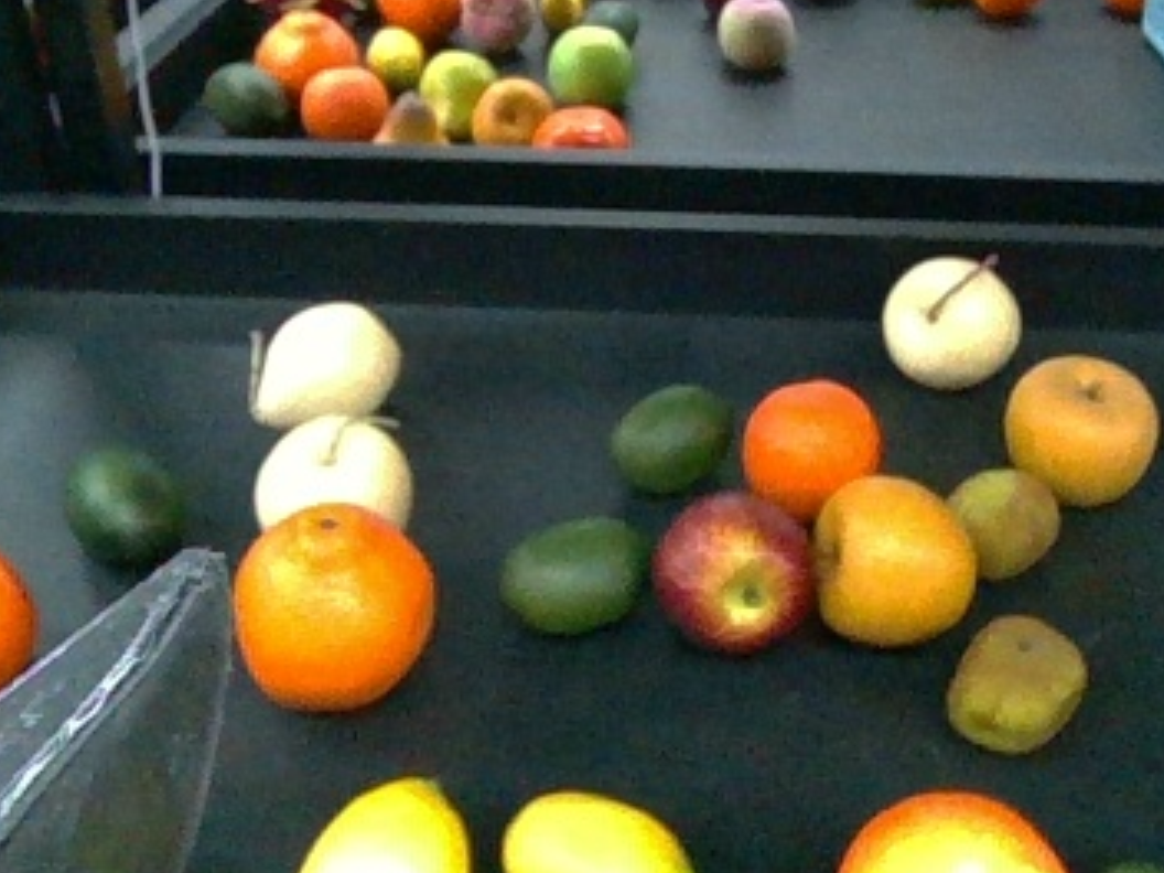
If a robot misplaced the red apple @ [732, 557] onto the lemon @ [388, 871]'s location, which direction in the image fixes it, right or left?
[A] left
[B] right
B

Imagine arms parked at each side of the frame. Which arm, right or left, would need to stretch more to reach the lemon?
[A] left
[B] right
B

